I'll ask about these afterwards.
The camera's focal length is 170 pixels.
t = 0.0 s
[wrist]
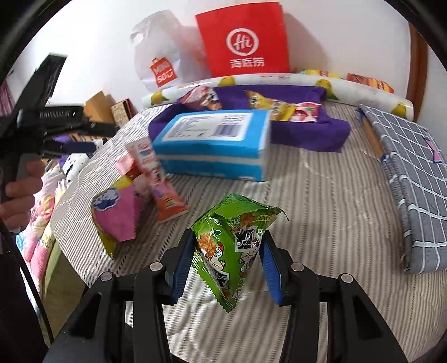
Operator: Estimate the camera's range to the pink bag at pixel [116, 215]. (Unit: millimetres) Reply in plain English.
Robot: 147 mm from the camera.
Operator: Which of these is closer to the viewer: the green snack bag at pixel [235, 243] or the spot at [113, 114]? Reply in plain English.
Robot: The green snack bag at pixel [235, 243] is closer.
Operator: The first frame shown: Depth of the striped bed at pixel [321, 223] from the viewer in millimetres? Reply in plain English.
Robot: The camera is 161 mm from the striped bed at pixel [321, 223].
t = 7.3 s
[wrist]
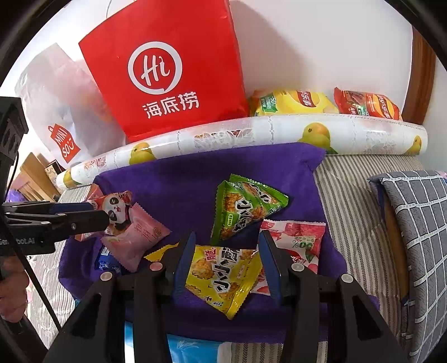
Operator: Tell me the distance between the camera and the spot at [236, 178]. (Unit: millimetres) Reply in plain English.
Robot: Close to 202 mm.
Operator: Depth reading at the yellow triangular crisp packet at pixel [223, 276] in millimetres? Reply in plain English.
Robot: 121 mm or so.
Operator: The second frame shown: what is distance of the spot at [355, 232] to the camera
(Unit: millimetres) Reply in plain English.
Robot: Maybe 155 mm.
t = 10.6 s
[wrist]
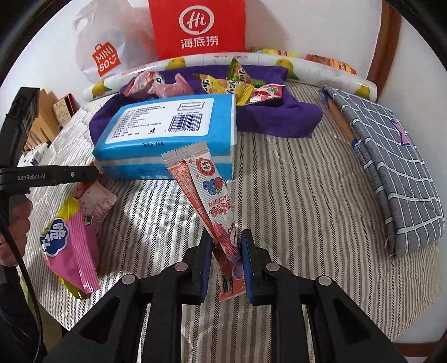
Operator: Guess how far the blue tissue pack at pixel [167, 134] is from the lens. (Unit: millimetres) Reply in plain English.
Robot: Approximately 143 mm.
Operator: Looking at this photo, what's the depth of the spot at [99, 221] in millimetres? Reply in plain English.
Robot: About 148 mm from the camera.
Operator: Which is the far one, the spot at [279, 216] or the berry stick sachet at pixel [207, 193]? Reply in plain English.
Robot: I'd go with the spot at [279, 216].
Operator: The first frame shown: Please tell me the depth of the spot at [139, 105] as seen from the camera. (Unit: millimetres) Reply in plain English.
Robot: The camera is 753 mm from the spot at [139, 105].
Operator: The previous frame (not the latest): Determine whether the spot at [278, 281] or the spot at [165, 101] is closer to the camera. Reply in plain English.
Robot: The spot at [278, 281].
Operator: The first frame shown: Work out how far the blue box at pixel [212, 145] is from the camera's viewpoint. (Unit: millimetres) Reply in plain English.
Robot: I'd estimate 191 mm.
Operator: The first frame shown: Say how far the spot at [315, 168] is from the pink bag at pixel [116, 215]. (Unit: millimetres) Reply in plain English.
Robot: That's roughly 247 mm.
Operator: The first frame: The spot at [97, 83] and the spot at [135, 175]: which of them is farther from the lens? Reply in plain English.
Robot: I'd go with the spot at [97, 83].
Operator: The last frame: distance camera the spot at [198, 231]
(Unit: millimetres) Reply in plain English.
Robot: 155 mm or so.
